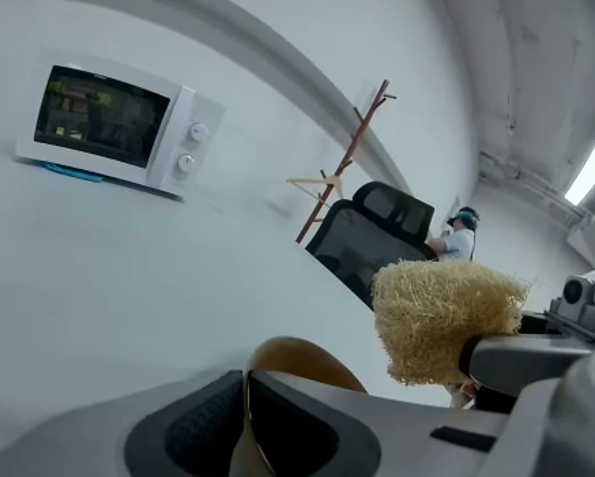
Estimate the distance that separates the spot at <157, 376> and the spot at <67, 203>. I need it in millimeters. It comes to 304 mm.
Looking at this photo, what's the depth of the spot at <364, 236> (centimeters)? It's 89.2 cm away.
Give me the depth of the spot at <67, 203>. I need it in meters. The spot at <67, 203> sits about 0.188 m away.
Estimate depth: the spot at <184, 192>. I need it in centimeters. Close to 45.9 cm.
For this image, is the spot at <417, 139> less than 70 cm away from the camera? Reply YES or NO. NO.
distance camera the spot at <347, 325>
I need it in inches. Estimated at 13.9 in.
